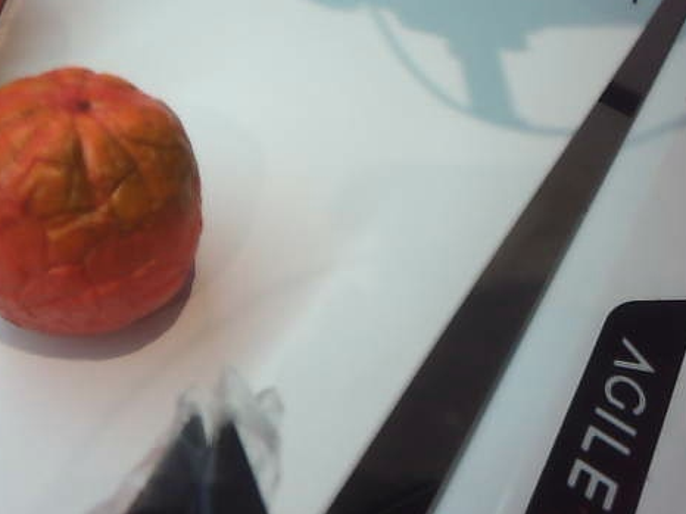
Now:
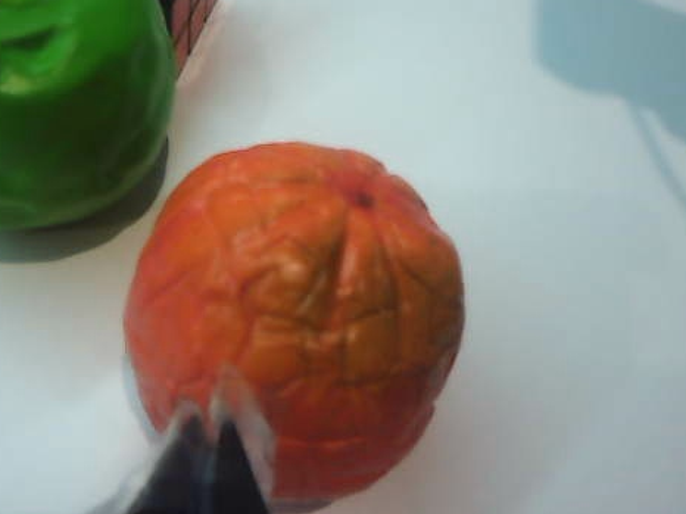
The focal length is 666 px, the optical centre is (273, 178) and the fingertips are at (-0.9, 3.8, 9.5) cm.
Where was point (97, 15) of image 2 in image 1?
out of view
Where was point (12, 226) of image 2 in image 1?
out of view
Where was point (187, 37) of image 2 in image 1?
out of view
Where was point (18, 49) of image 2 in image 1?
out of view
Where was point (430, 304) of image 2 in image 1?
[159, 154]
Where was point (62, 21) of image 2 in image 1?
out of view
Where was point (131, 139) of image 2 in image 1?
out of view
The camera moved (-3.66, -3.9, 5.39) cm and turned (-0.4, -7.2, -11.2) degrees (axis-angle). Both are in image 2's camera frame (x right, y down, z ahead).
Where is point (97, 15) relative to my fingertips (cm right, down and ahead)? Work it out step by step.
In image 1: out of view, so can't triangulate
Estimated depth ≈ 14.8 cm
Right of the camera = (x - centre x) · depth / focal length = (97 - 273) · 14.8 / 666 = -3.9 cm
Down from the camera = (y - centre y) · depth / focal length = (15 - 178) · 14.8 / 666 = -3.6 cm
From the fingertips = (right, down, depth) - fingertips = (-3.9, -3.6, 14.8) - (-0.9, 3.8, 9.5) = (-3.0, -7.4, 5.3) cm
Between the fingers? no
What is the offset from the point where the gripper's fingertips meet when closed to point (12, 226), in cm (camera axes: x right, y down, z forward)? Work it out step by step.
In image 1: out of view, so can't triangulate
Estimated depth ≈ 16.5 cm
Right of the camera = (x - centre x) · depth / focal length = (12 - 273) · 16.5 / 666 = -6.5 cm
Down from the camera = (y - centre y) · depth / focal length = (226 - 178) · 16.5 / 666 = 1.2 cm
From the fingertips = (right, down, depth) - fingertips = (-6.5, 1.2, 16.5) - (-0.9, 3.8, 9.5) = (-5.6, -2.6, 7.0) cm
Between the fingers? no
